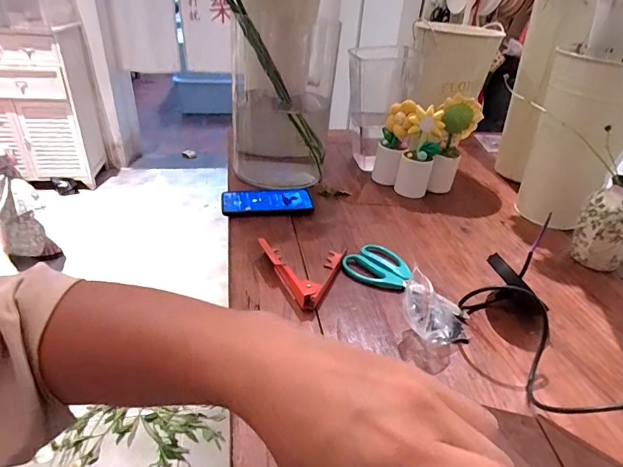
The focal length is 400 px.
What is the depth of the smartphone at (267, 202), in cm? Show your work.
Edges: (221, 205), (312, 200)
True size parallel to the image plane: about 16.4 cm
Size in pixels = sqrt((312 - 221)^2 + (205 - 200)^2) = 91 px
Distance from the camera = focal length * true size / size in pixels = 400 * 16.4 / 91 = 72.1 cm
